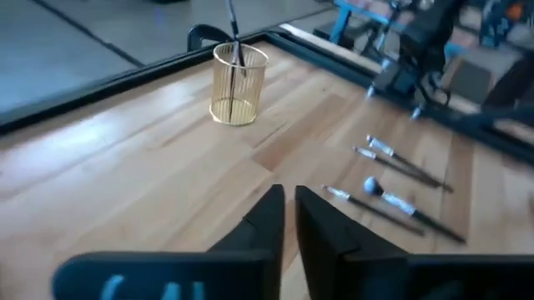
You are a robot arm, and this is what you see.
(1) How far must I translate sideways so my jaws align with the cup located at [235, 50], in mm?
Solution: Close to 59 millimeters to the left.
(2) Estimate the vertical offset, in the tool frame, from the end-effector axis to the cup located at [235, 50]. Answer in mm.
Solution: It's 61 millimeters up.
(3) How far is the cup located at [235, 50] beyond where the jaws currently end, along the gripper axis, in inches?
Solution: Looks like 12.4 inches.
